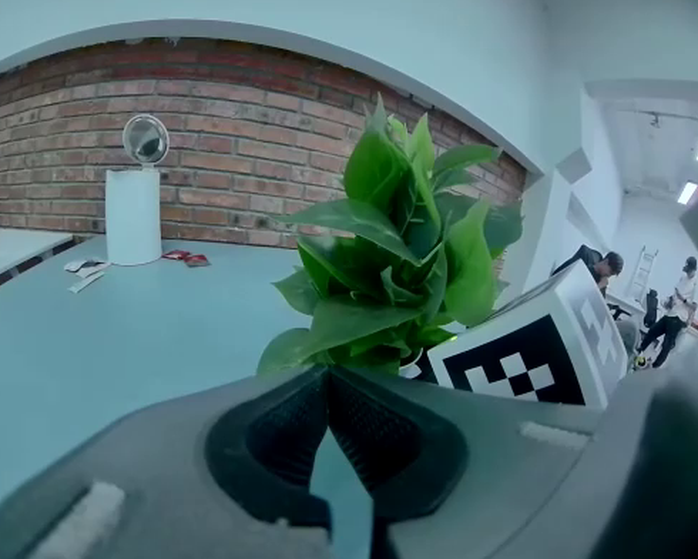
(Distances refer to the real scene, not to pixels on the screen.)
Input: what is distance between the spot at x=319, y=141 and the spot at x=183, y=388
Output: 72.0 centimeters
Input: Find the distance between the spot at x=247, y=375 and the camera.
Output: 21.8 centimeters
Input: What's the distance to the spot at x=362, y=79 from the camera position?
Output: 56.9 centimeters
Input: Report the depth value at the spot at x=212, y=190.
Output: 54.5 centimeters
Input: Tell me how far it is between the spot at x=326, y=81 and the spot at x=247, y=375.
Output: 81.7 centimeters
